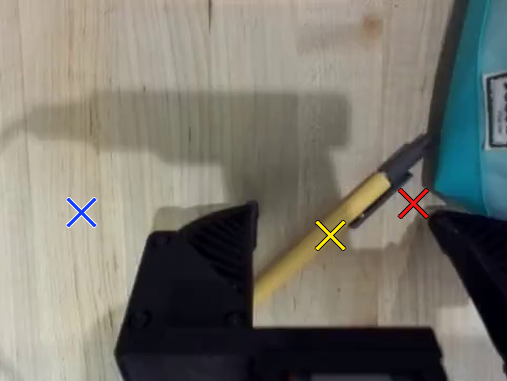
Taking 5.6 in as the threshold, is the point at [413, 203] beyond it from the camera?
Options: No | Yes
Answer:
Yes
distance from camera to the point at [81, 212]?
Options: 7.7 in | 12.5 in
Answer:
7.7 in
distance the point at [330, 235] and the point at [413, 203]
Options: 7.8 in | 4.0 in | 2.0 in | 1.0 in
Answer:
2.0 in
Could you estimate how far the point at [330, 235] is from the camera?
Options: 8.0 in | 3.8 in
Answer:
8.0 in
